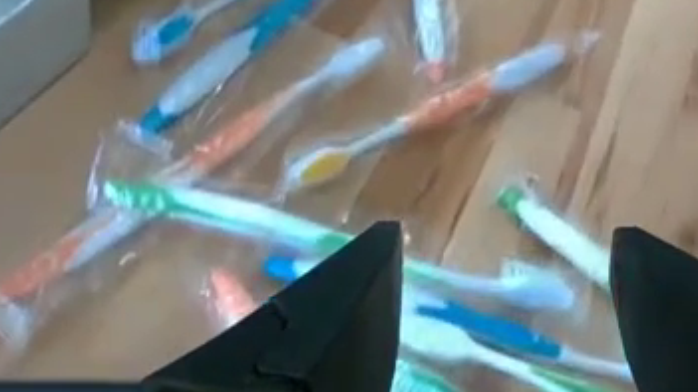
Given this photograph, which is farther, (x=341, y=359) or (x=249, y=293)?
(x=249, y=293)

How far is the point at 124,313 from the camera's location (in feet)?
0.80

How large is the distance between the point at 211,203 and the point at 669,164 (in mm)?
226

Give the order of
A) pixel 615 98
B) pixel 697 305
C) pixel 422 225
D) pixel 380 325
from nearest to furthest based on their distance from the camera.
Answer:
pixel 697 305 → pixel 380 325 → pixel 422 225 → pixel 615 98

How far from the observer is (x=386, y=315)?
9.5 centimetres

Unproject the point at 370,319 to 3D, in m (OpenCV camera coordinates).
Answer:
(0.003, 0.016, 0.085)

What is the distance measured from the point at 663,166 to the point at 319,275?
0.28m

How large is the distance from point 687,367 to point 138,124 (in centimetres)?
24.8

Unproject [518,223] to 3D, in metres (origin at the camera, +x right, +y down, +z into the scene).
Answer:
(0.076, 0.013, 0.283)

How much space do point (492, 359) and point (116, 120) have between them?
0.18 metres

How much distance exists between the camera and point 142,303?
24.5 centimetres

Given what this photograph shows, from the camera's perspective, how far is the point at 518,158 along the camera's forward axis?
302 mm

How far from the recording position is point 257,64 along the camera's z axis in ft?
1.01

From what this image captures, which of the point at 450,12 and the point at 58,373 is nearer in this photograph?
the point at 58,373

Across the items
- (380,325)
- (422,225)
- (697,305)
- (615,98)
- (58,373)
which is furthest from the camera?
(615,98)

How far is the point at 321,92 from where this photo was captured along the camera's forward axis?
0.30 meters

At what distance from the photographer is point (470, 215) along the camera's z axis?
0.28 metres

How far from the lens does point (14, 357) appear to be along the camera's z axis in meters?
0.23

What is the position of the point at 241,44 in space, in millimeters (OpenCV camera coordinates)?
(-49, -71, 309)

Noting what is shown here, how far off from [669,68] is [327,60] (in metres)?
0.20

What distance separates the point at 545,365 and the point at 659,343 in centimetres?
17.6

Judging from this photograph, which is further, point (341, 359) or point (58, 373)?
point (58, 373)

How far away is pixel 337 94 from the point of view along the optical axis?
0.31m
